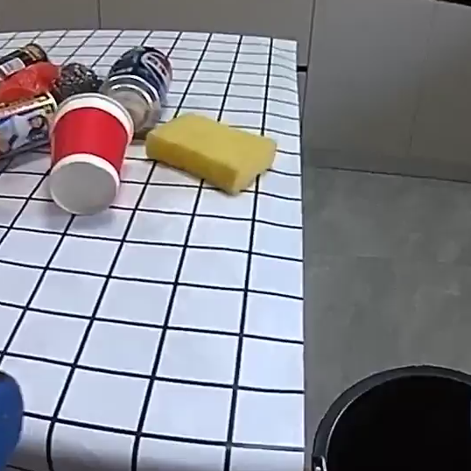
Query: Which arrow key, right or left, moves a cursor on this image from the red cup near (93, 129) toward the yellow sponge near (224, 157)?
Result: right
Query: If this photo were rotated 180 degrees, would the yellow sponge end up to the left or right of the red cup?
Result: left
